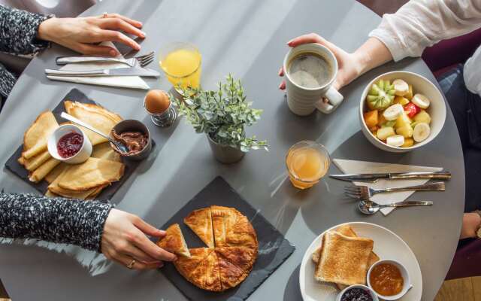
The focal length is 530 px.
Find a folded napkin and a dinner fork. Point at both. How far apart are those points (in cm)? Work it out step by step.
Folded napkin: pixel (384, 182), depth ≈ 94.8 cm
Dinner fork: pixel (373, 191), depth ≈ 93.8 cm
Gap across the image ≈ 2.7 cm
Depth gap = 94.8 - 93.8 = 1.0 cm
Straight-line distance = sqrt(gap across the image^2 + depth gap^2) = sqrt(2.7^2 + 1.0^2) = 2.9 cm
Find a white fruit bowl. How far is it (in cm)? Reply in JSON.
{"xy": [417, 89], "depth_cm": 96.3}
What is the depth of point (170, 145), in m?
1.00
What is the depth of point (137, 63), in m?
1.05
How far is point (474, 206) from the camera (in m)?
1.05
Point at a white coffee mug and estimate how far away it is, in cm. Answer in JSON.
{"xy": [312, 95], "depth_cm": 91.3}
